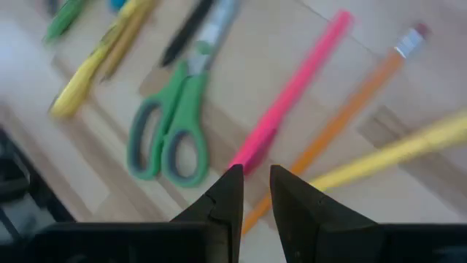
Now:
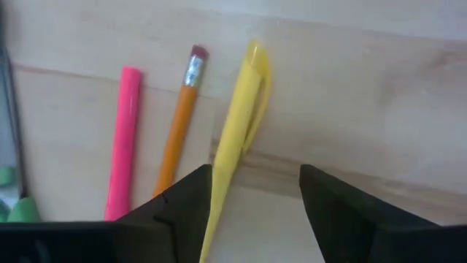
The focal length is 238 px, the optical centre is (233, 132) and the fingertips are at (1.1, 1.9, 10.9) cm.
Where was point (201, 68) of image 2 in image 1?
[417, 44]
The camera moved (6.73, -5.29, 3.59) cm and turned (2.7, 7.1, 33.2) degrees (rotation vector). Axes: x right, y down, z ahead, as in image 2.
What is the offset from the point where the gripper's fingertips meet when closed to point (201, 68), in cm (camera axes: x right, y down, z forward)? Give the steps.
In image 1: (417, 44)
Lens distortion: small
Corrected for the turn = (417, 44) rotated by (-2.7, -7.1, -33.2) degrees = (306, -9)
Parallax in x = 306 - 201 = 105 px
Pixels from centre = 306 - 233 = 73 px
Depth = (focal length * move right - pixels from centre * move ahead) / parallax = (238 * 6.73 - 73 * 3.59) / 105 = (1601.74 - 262.07) / 105 = 1339.67 / 105 = 12.8 cm
Right of the camera = (x - centre x) * depth / focal length = (201 - 233) * 12.8 / 238 = -1.7 cm
Down from the camera = (y - centre y) * depth / focal length = (68 - 132) * 12.8 / 238 = -3.4 cm
From the fingertips = (right, down, depth) - fingertips = (-1.7, -3.4, 12.8) - (1.1, 1.9, 10.9) = (-2.8, -5.3, 1.9) cm
Between the fingers? no
